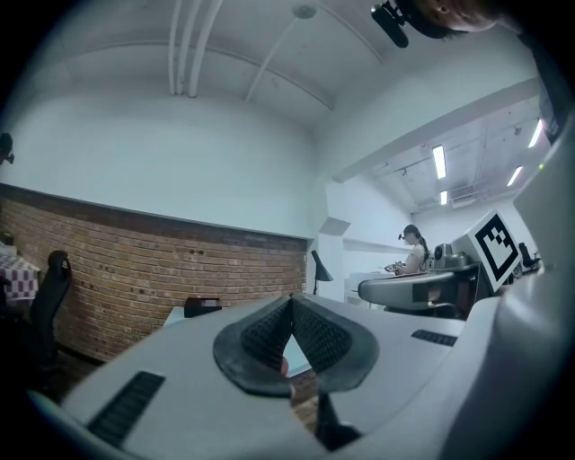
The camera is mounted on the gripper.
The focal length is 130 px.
**Question:** Tell me how far into the scene the point at (x=320, y=234) sits, measured from the camera. Tell me briefly.
**Answer:** 4.7 feet.

**Question:** Estimate how far the point at (x=398, y=132) lies from the point at (x=320, y=234) in the physical scene. Tell me briefly.
**Answer:** About 4.0 feet.

**Question:** distance from camera to the point at (x=356, y=287)? Tell me briefly.
**Answer:** Close to 5.3 feet.

